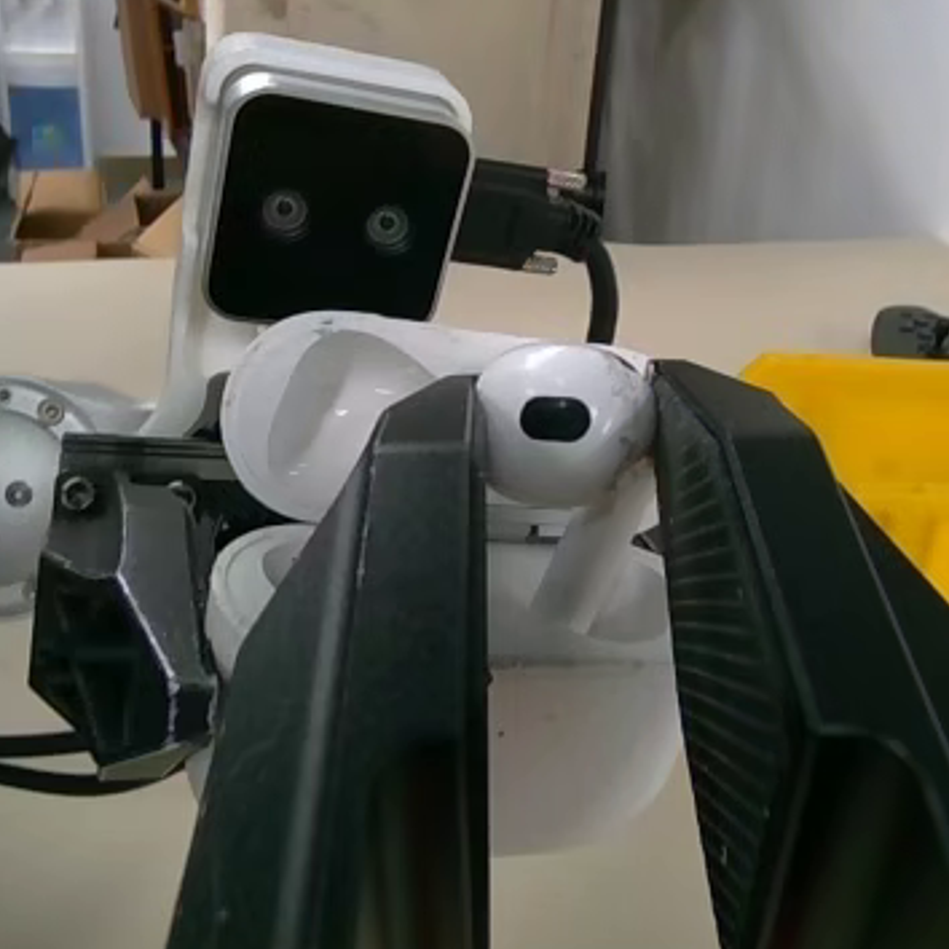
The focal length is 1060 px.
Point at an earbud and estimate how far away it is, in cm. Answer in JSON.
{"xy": [569, 414], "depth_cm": 9.7}
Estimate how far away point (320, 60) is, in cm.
17.9
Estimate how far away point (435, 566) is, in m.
0.067
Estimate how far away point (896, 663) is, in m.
0.063
